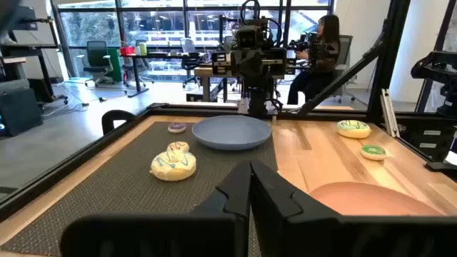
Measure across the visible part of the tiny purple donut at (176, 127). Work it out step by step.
Physical size ≈ 5.1 cm
Opposite edges: (168, 128), (186, 128)
Size in pixels = 186 - 168 = 18 px
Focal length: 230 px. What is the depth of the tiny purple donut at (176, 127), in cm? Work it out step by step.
Depth = focal length × physical size / size in pixels = 230 × 5.1 / 18 = 65.2 cm
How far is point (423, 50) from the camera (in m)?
3.277
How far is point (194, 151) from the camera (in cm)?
53.8
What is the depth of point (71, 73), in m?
4.770
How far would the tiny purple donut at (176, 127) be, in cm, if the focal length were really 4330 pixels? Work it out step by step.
Depth = focal length × physical size / size in pixels = 4330 × 5.1 / 18 = 1226.8 cm
